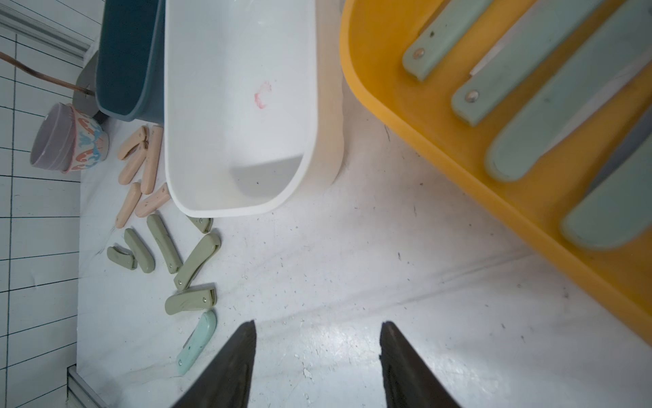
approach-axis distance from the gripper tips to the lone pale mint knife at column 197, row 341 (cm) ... 11
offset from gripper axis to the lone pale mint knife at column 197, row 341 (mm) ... 141 left, then 164 down
